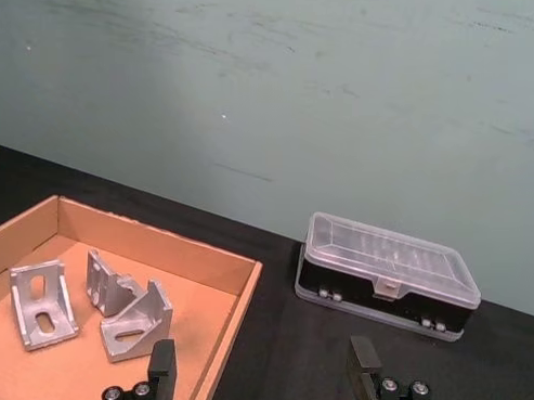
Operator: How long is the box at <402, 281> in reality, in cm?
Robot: 15.8 centimetres
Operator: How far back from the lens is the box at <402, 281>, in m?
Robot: 0.366 metres
